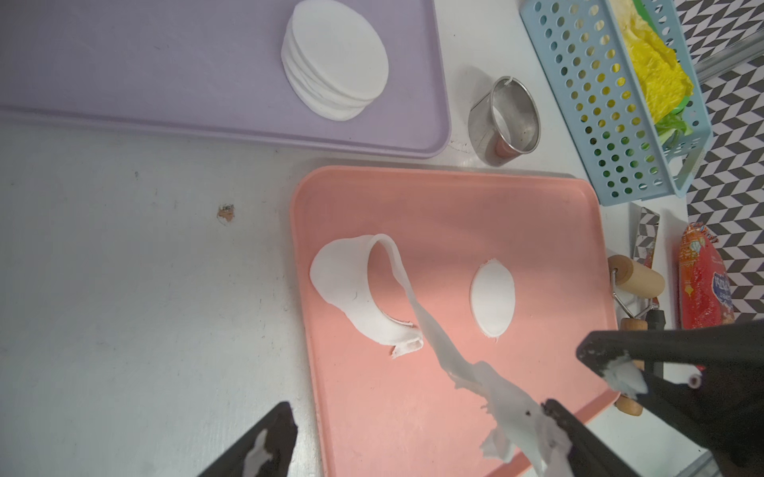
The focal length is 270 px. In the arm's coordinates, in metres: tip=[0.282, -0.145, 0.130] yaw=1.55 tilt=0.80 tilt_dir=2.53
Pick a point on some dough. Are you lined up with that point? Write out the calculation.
Dough: at (351, 289)
Where the gripper would land if lowered vertically: (318, 347)
Error right in the picture ~ 0.023 m
Error up in the picture ~ 0.039 m
Picture right, in the arm's axes = (cos(yaw), sin(yaw)) = (cos(1.55), sin(1.55)) = (0.021, 1.000)
Picture up, in the arm's axes = (-sin(yaw), cos(yaw)) = (-1.000, 0.021)
Move = error right * picture right + error up * picture up = 0.023 * (0.021, 1.000) + 0.039 * (-1.000, 0.021) = (-0.039, 0.024) m
New position = tip + move = (0.282, -0.145) + (-0.039, 0.024) = (0.243, -0.121) m
Length of the move = sqrt((-0.039)**2 + 0.024**2) = 0.046 m
Lined up (within 0.02 m)? 0.046 >= 0.02, so no
